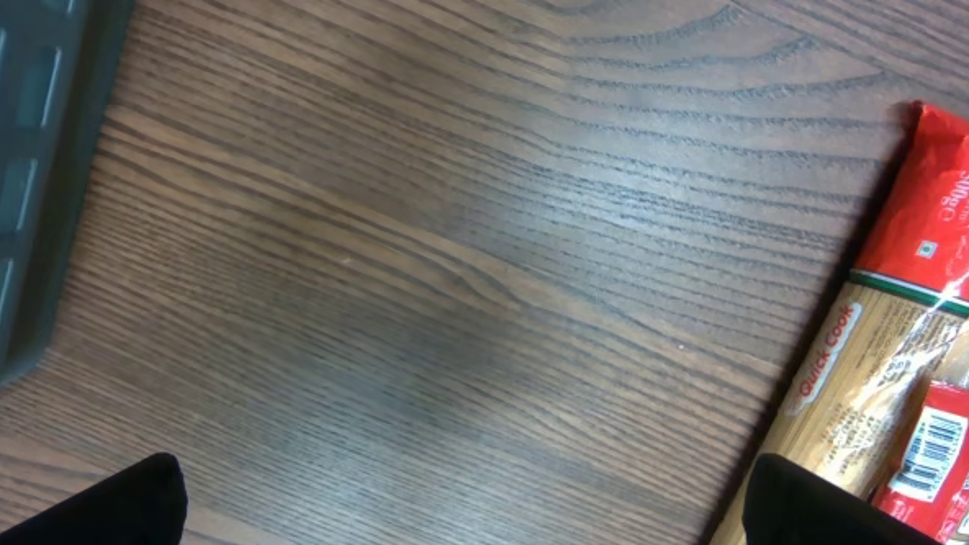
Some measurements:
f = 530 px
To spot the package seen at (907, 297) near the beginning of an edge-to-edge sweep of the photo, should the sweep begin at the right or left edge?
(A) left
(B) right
(B) right

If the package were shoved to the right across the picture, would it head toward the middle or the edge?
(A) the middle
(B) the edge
(B) the edge

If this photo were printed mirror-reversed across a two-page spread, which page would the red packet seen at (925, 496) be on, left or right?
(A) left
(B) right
(A) left

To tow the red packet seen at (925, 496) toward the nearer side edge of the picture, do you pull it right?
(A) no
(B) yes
(B) yes

